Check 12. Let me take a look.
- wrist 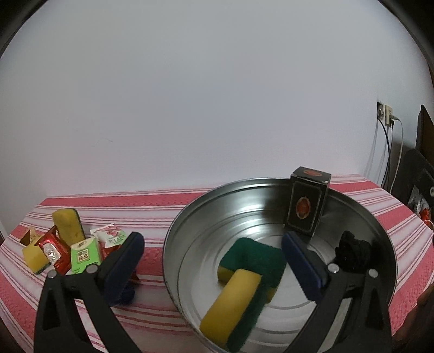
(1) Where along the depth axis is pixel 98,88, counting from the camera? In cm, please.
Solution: The camera is 27.6 cm from pixel 98,88.
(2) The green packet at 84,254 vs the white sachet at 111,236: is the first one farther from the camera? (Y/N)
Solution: N
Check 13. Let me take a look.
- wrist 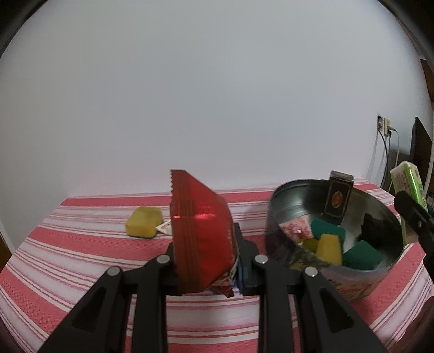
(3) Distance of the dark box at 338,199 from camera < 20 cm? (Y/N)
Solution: N
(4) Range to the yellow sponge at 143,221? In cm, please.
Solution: Somewhere near 25.4 cm.
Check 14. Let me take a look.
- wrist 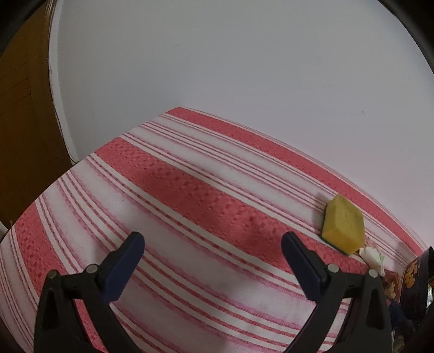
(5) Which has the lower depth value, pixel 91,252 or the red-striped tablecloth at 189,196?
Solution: Pixel 91,252, it seems.
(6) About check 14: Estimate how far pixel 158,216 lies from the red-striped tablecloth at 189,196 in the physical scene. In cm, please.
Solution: Around 4.0 cm, point to point.
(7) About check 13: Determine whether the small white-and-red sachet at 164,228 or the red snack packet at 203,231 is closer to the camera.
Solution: Closer: the red snack packet
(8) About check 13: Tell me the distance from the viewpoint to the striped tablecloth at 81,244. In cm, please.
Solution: The camera is 21.7 cm from the striped tablecloth at 81,244.
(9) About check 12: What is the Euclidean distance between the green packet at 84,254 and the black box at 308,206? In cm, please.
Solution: Roughly 31.6 cm.
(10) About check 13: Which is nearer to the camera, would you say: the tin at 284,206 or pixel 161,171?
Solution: The tin at 284,206, I think.
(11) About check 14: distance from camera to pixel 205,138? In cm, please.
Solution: Its depth is about 25.5 cm.
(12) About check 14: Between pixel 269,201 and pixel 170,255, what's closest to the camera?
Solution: The closer one is pixel 170,255.
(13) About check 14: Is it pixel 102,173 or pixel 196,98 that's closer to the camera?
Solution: Pixel 102,173, by the look of it.
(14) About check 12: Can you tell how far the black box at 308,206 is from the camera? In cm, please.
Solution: 20.8 cm, roughly.
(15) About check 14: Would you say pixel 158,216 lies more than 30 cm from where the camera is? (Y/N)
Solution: N
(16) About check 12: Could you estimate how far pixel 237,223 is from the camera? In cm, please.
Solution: About 24.9 cm.
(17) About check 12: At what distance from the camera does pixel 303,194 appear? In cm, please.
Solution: 20.9 cm.
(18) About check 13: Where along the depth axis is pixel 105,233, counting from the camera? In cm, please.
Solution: It's about 25.6 cm away.
